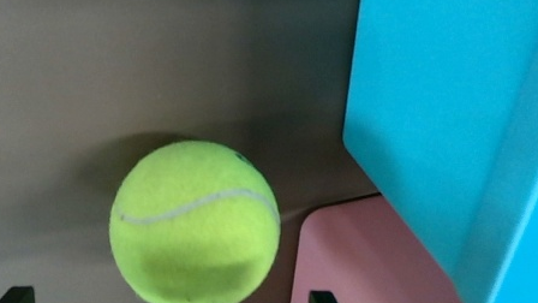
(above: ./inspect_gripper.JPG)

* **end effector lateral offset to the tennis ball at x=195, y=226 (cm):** 0.7 right
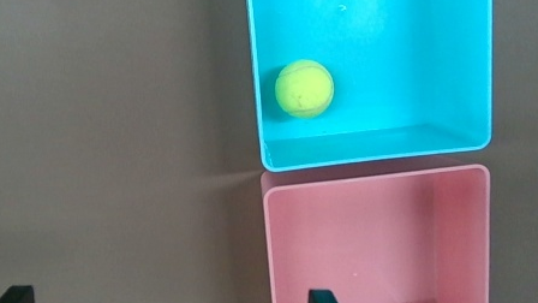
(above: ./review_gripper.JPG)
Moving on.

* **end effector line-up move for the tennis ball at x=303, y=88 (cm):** 12.1 right / 6.5 up
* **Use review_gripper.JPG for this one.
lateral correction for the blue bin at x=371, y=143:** right
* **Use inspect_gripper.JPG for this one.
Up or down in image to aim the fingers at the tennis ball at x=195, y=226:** up
